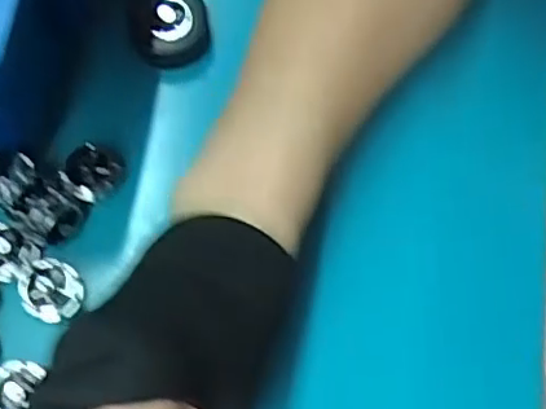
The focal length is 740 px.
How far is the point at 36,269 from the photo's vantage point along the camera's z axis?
30.6 centimetres

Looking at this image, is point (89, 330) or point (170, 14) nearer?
point (89, 330)

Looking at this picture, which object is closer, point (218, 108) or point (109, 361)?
point (109, 361)

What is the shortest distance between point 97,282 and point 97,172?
0.05 meters

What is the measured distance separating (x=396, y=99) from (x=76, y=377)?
189 mm

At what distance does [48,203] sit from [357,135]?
0.13 metres

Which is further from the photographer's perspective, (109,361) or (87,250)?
(87,250)

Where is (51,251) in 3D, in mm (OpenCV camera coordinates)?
(-95, 20, 313)

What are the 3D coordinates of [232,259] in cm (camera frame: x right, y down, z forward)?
(-1.5, 2.0, 27.4)

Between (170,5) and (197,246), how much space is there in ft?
0.43

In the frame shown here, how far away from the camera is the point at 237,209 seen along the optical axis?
0.910ft

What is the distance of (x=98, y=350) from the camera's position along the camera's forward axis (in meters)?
0.22

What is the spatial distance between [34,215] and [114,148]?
49mm

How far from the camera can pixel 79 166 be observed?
32.2 centimetres

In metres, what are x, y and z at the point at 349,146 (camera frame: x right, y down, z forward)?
(0.032, -0.024, 0.318)

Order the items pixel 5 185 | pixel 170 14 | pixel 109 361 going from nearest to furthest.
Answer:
pixel 109 361, pixel 5 185, pixel 170 14

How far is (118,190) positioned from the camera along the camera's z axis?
32.8 centimetres

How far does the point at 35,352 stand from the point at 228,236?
0.10 metres

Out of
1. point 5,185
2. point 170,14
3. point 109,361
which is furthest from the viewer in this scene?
point 170,14

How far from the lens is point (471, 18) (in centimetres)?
34.5

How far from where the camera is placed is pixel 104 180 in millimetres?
325

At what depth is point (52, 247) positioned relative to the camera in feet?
1.03

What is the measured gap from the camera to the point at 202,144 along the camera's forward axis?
0.35m
